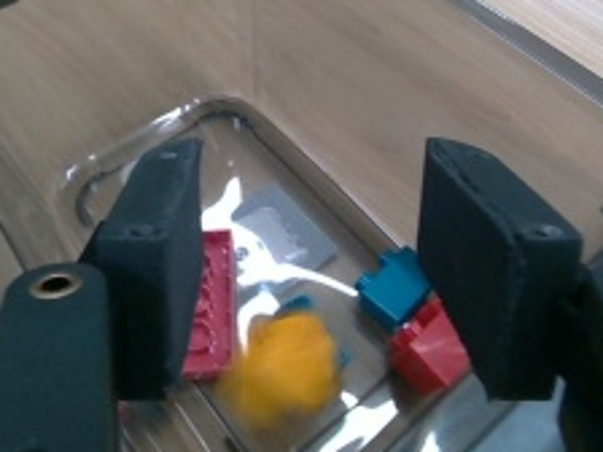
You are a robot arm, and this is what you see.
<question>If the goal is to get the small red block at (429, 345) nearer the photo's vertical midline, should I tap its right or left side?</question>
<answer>right</answer>
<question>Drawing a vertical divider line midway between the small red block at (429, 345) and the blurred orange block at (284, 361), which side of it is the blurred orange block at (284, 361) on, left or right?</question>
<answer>left</answer>
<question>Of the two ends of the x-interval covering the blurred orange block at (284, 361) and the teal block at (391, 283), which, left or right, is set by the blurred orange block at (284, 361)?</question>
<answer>left</answer>
